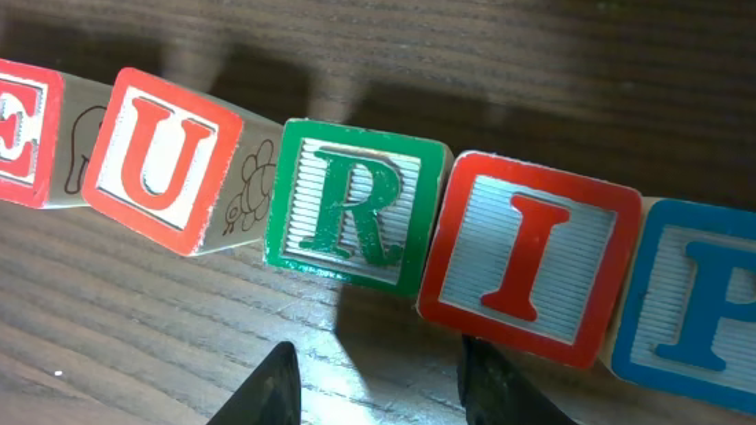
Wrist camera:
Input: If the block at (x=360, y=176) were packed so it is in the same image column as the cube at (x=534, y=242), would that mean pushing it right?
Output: yes
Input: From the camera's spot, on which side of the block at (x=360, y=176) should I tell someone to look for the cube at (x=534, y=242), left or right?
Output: right
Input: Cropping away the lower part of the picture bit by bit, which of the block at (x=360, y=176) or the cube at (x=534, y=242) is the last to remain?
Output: the block
